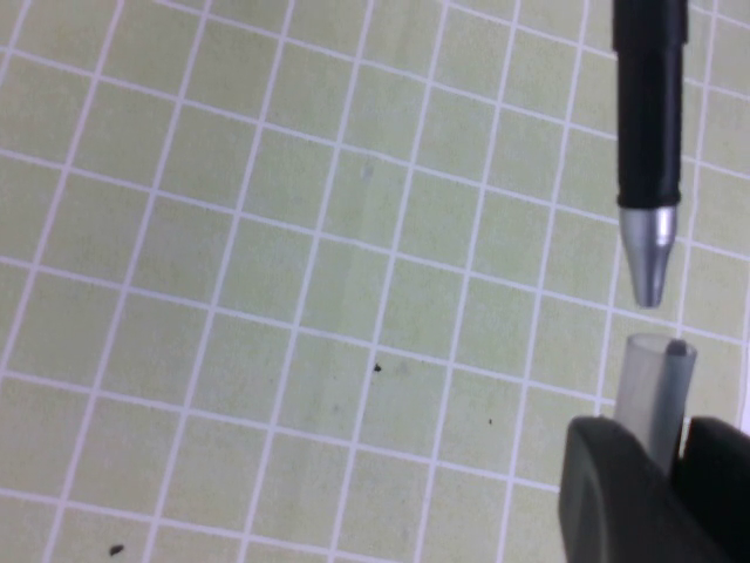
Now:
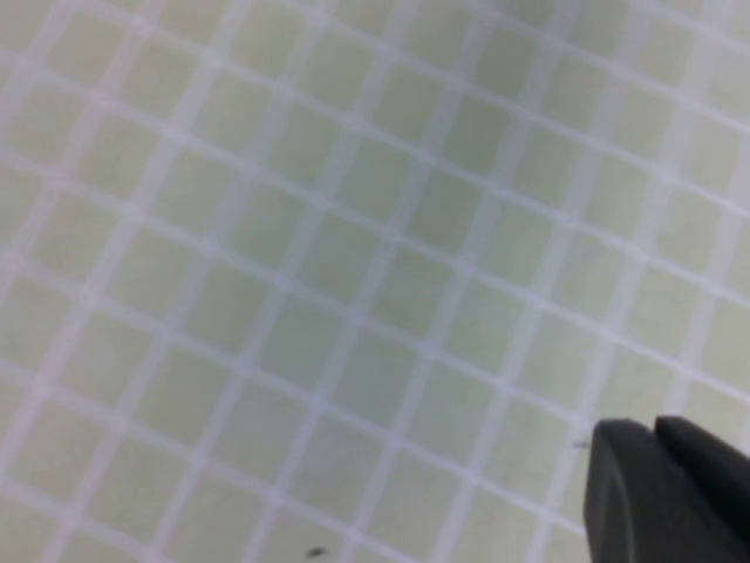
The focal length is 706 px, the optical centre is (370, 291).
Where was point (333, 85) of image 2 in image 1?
[38, 39]
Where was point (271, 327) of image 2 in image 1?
[20, 323]
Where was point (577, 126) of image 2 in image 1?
[319, 43]
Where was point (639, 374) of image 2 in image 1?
[424, 286]
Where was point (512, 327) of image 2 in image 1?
[290, 266]
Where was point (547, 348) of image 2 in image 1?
[330, 280]
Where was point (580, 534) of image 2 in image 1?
[393, 454]
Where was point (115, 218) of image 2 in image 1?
out of view
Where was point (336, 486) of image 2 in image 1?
[131, 473]
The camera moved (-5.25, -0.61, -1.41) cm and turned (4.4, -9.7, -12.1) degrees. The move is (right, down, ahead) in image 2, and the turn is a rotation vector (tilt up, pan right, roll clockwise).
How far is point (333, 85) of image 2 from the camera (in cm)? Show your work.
Same point in image 1: (38, 39)
Lens distortion: small
With the camera's turn undone = (38, 39) rotated by (-4.4, 9.7, 12.1) degrees = (229, 64)
Parallax in x = 229 - 333 = -104 px
Pixels from centre = 229 - 370 = -141 px
Depth = (focal length · move right - pixels from centre · move ahead) / parallax = (706 · (-5.25) - (-141) · (-1.41)) / (-104) = (-3706.5 - 198.81) / (-104) = -3905.31 / (-104) = 37.6 cm
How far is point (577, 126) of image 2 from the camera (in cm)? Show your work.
Same point in image 1: (319, 43)
Lens distortion: small
With the camera's turn undone = (319, 43) rotated by (-4.4, 9.7, 12.1) degrees = (485, 108)
Parallax in x = 485 - 577 = -92 px
Pixels from centre = 485 - 370 = 115 px
Depth = (focal length · move right - pixels from centre · move ahead) / parallax = (706 · (-5.25) - 115 · (-1.41)) / (-92) = (-3706.5 - (-162.15)) / (-92) = -3544.35 / (-92) = 38.5 cm
